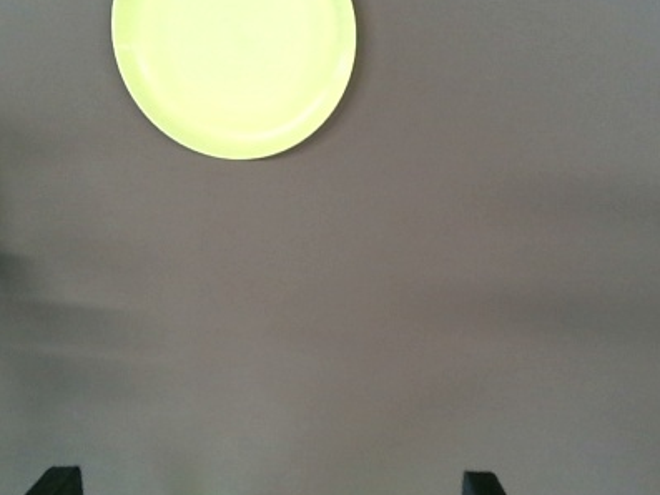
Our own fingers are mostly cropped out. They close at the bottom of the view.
The lateral offset of the yellow plate at (230, 14) from the gripper fingertips is 0.055 m left.
In the gripper frame, the vertical correction needed to align with the yellow plate at (230, 14) is 0.203 m up.
